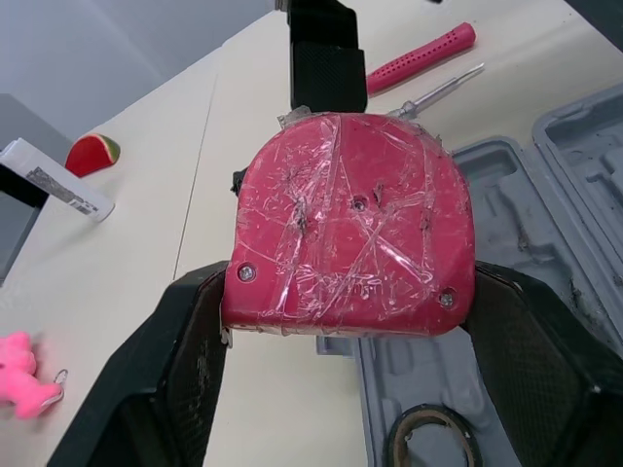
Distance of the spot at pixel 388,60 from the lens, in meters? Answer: Roughly 0.366 meters.
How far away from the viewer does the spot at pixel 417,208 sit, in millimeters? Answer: Roughly 90 millimeters.
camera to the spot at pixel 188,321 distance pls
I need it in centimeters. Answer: Roughly 7.0 centimeters.
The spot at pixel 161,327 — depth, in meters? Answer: Roughly 0.068 meters.
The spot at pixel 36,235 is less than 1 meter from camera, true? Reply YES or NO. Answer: YES.
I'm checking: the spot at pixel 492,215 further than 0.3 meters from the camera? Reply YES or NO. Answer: NO.
